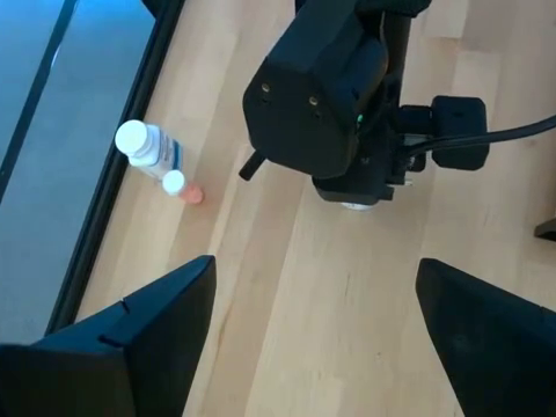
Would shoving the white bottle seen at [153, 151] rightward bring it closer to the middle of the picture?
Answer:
yes
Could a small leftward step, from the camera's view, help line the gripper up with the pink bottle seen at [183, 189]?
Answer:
yes
